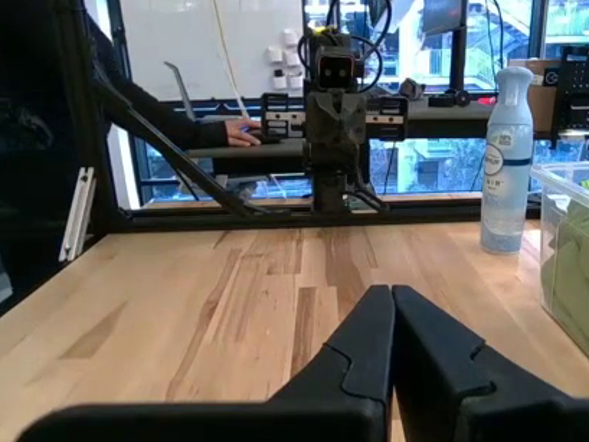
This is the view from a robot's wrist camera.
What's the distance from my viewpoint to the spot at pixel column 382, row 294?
0.098 m
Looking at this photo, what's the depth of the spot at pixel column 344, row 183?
0.767 m
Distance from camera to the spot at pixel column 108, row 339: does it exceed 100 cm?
No
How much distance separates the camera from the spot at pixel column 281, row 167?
1.129 m
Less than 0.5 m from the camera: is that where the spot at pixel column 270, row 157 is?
No
